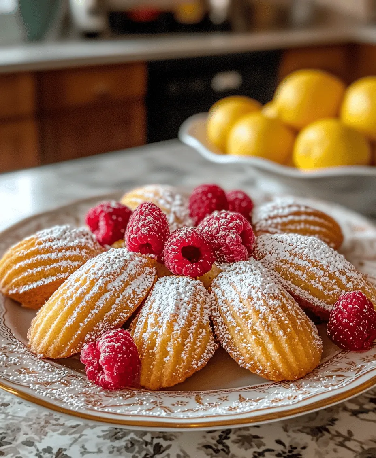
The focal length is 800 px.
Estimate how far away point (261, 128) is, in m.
0.47
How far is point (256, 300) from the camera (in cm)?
34.0
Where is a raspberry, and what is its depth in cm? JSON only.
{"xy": [112, 360], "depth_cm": 31.8}
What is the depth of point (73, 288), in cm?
34.6
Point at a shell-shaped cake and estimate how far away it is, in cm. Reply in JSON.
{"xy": [91, 302], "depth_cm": 34.2}
